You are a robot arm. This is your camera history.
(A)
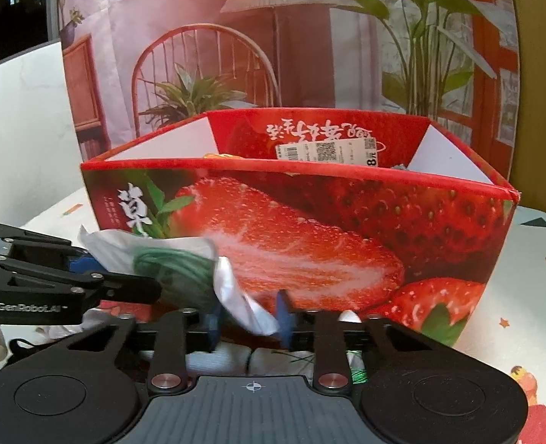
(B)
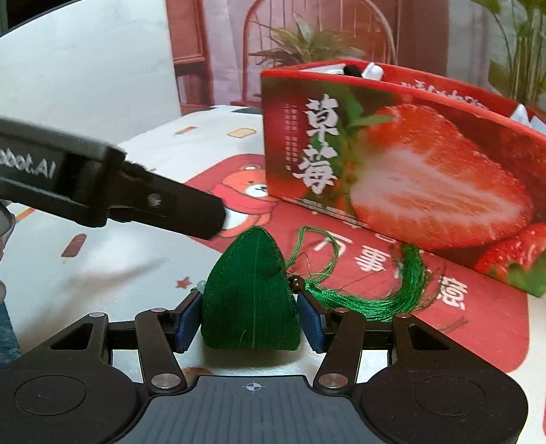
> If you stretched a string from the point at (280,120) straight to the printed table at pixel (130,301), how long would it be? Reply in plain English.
A string stretched from the point at (280,120) to the printed table at pixel (130,301) would measure 199 millimeters.
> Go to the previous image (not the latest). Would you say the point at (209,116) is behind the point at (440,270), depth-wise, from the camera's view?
Yes.
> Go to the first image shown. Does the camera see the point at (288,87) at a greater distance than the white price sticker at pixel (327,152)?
Yes.
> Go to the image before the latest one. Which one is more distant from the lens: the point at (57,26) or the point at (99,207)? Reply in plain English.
Seen from the camera, of the point at (57,26) and the point at (99,207) the further one is the point at (57,26).
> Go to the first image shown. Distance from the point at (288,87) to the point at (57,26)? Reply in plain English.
The distance from the point at (57,26) to the point at (288,87) is 1183 millimeters.
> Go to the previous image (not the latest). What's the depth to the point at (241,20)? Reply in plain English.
The camera is separated from the point at (241,20) by 485 millimeters.
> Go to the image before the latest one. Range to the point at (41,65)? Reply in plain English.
Looking through the camera, the point at (41,65) is about 721 millimeters away.
